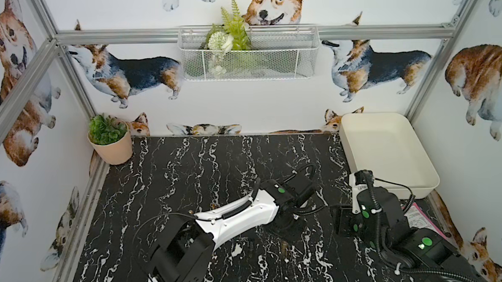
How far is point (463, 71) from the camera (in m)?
0.950
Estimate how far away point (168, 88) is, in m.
1.115
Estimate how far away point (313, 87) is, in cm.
112.1
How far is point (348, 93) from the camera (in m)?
1.144
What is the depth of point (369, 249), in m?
0.935
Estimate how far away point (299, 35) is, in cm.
92.8
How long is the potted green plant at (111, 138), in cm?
18.2
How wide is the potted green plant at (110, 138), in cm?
13.0
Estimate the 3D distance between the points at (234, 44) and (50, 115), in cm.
57.8
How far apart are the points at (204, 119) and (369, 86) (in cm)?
61.9
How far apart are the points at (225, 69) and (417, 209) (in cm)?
75.8
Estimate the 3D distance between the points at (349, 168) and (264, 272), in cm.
48.5
